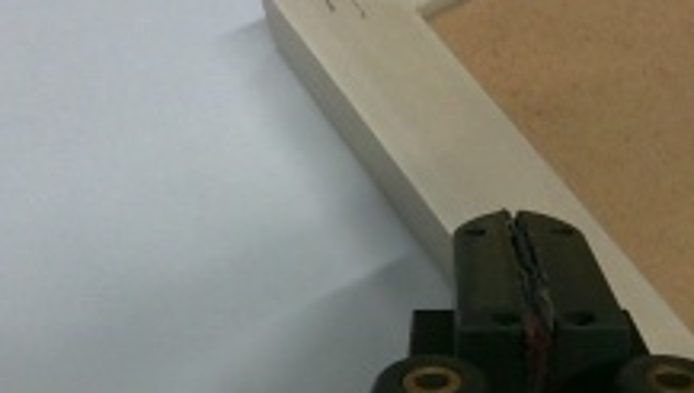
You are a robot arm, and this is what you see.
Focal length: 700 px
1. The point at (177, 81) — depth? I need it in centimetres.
About 16.3 cm.
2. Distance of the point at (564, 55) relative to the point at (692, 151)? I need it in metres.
Roughly 0.036 m in a straight line.
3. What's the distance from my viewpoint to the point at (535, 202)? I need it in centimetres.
11.4 cm, roughly.
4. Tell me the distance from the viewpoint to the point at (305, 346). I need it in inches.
5.1 in or so.
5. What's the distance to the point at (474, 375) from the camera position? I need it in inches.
The depth is 2.8 in.
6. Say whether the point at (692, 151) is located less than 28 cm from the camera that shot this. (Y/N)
Y
